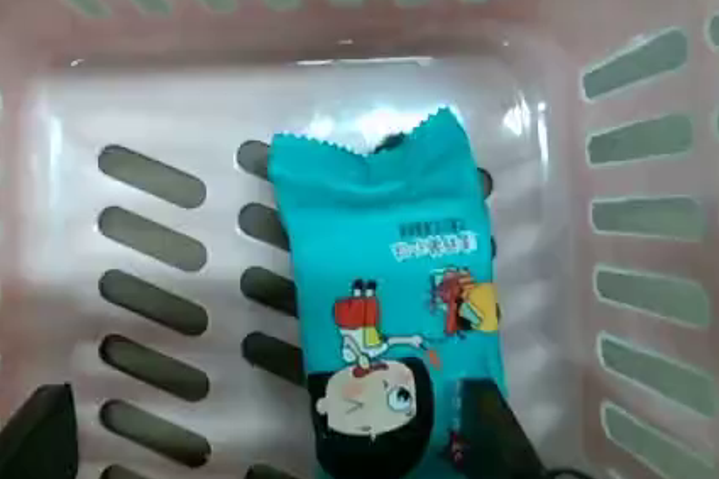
The teal snack at <391, 324> is positioned to the gripper's right.
For pointing at the teal snack at <391, 324>, the required shift in the wrist image is up.
